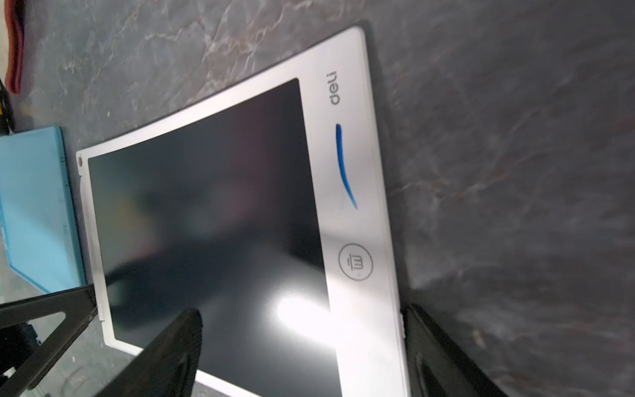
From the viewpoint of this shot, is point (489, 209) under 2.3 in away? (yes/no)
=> No
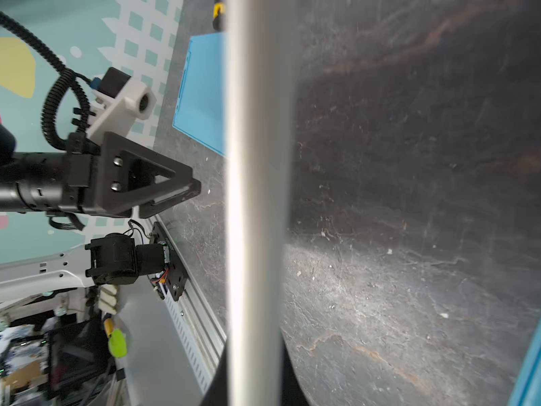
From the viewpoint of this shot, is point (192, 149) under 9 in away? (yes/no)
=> No
